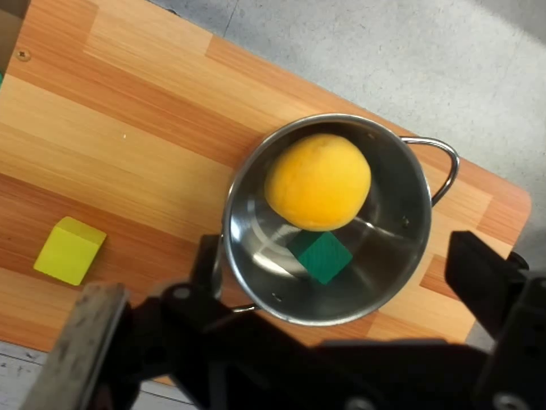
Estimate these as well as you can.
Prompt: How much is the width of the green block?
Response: 3.9cm

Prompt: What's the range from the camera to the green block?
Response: It's roughly 28.5cm from the lens.

